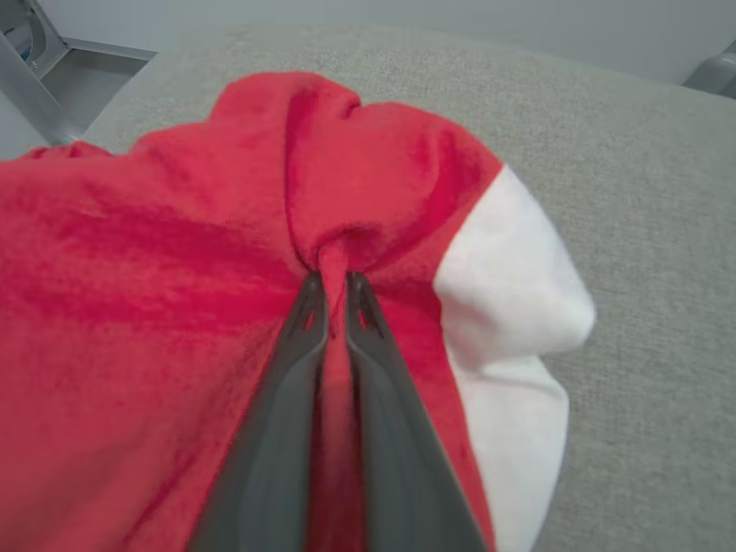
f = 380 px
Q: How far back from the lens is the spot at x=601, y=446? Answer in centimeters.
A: 11.8
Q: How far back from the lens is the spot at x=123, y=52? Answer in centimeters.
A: 57.7
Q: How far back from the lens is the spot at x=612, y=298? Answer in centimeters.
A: 13.8
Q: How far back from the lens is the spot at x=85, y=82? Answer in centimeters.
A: 60.8
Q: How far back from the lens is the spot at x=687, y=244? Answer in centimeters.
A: 15.1
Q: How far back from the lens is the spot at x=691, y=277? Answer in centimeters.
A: 14.5
